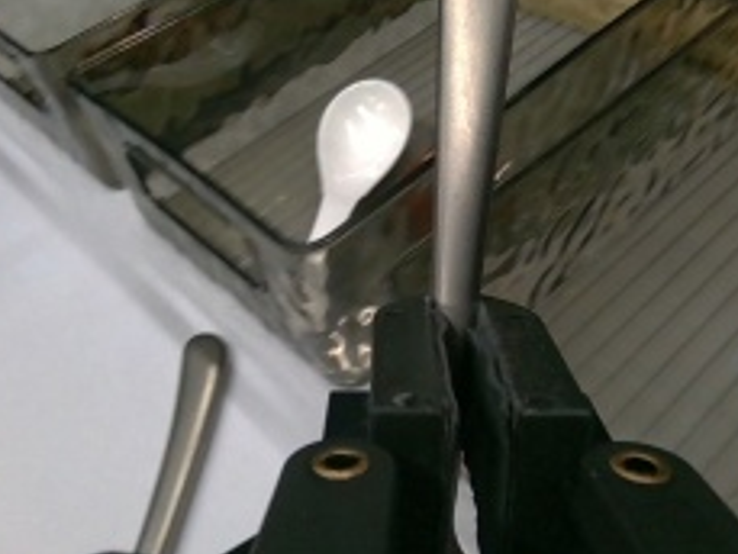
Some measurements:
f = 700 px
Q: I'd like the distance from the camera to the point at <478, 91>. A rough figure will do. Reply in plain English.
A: About 80 millimeters from the camera.
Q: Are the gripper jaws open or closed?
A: The jaws are closed around a metal handle.
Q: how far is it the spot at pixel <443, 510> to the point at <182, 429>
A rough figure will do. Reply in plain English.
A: It comes to 196 millimeters.
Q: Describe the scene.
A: A black gripper holds a metal handle over see-through grey plastic bins on a white surface. A white spoon rests in one bin. Another metal handle lies on the surface to the left.
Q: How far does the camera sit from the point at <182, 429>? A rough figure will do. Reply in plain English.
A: The camera is 252 millimeters from the point at <182, 429>.
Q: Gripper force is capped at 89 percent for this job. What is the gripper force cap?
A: The gripper force cap is 89 percent.
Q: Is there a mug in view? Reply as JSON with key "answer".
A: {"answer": "no"}
